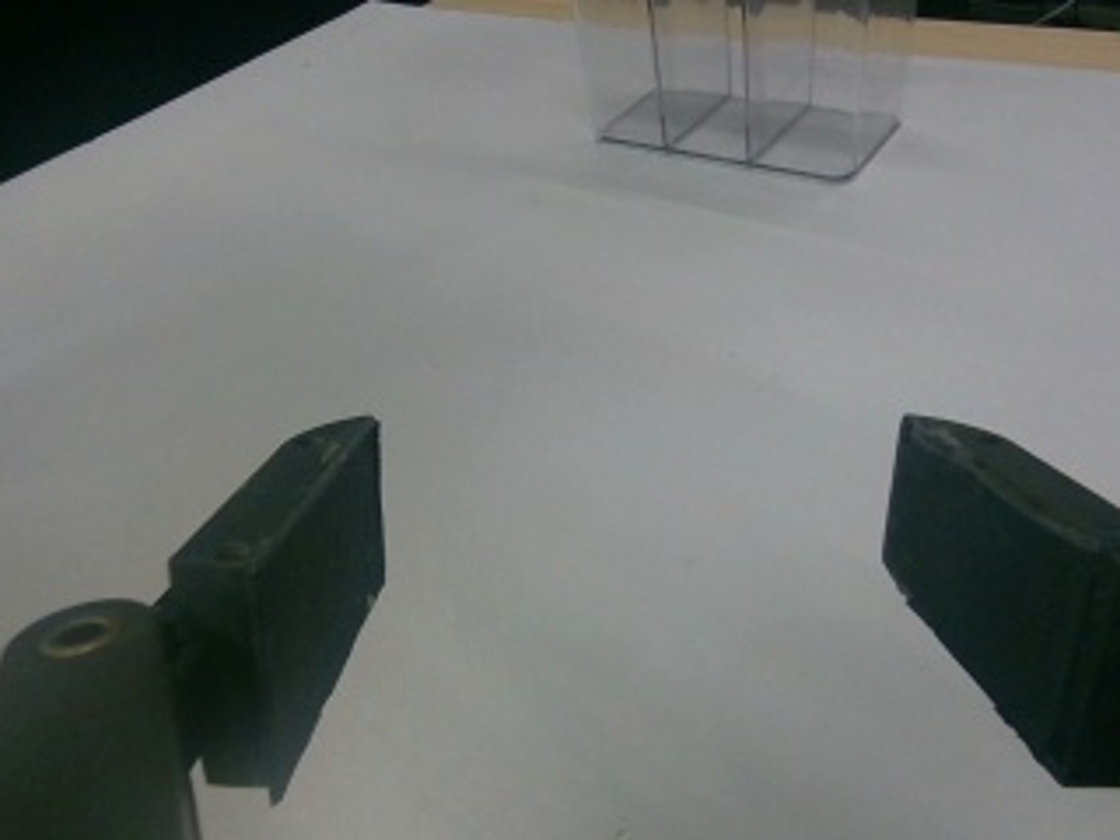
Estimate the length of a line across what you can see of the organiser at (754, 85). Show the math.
Actual size ≈ 13.1 cm
Edge pixels: (589, 91), (901, 91)
Size in pixels = 901 - 589 = 312 px
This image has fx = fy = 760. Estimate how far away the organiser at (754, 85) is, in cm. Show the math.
Depth = focal length · actual size / size in pixels = 760 · 13.1 / 312 = 31.9 cm
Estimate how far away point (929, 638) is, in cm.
16.9
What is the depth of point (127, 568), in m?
0.224
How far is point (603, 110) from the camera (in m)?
0.349
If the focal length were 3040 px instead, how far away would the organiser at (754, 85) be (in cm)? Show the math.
Depth = focal length · actual size / size in pixels = 3040 · 13.1 / 312 = 127.6 cm
